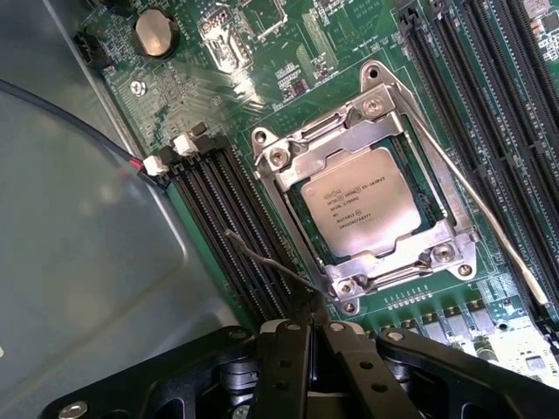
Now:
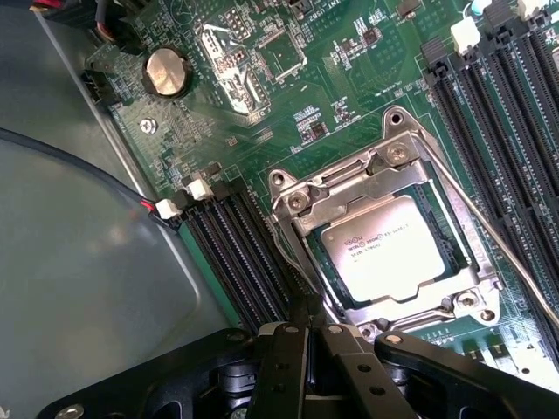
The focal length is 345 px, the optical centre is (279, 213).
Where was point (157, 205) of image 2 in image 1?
[144, 162]
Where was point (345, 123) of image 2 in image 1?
[324, 79]
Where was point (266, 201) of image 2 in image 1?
[250, 159]
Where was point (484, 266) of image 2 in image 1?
[461, 220]
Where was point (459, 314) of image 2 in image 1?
[437, 268]
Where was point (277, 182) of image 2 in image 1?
[260, 139]
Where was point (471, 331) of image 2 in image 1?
[449, 287]
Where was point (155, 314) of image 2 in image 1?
[139, 264]
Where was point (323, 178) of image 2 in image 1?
[303, 133]
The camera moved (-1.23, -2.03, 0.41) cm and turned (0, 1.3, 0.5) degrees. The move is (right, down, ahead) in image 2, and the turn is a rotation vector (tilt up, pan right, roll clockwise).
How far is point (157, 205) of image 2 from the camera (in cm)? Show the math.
Match in image 1: (144, 162)
Lens distortion: small
With the camera's turn undone = (144, 162) rotated by (0, -1.3, -0.5) degrees = (134, 163)
Disparity in y = 163 − 205 = -42 px
Pixels from centre = 163 − 213 = -50 px
Depth = (focal length × move down − pixels from centre × move ahead) / disparity = (345 × (-2.03) − (-50) × 0.41) / (-42) = (-700.35 − (-20.5)) / (-42) = -679.85 / (-42) = 16.2 cm
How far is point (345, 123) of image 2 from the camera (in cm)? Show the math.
Match in image 1: (324, 79)
Lens distortion: small
With the camera's turn undone = (324, 79) rotated by (0, -1.3, -0.5) degrees = (315, 79)
Disparity in y = 79 − 123 = -44 px
Pixels from centre = 79 − 213 = -134 px
Depth = (focal length × move down − pixels from centre × move ahead) / disparity = (345 × (-2.03) − (-134) × 0.41) / (-44) = (-700.35 − (-54.94)) / (-44) = -645.41 / (-44) = 14.7 cm
